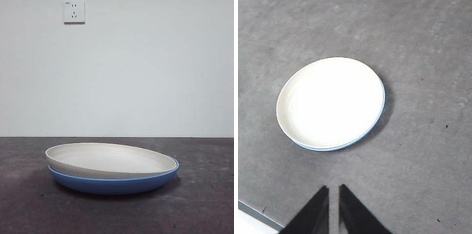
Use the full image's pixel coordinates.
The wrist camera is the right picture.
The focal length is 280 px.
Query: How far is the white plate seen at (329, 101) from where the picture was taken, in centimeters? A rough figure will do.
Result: around 54 centimeters
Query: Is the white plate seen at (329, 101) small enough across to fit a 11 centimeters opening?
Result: nope
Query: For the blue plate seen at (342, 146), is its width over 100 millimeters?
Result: yep
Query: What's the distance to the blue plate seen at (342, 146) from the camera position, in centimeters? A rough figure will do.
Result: around 46 centimeters
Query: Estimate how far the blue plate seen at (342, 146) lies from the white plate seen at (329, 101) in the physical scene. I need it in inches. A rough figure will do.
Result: around 5 inches
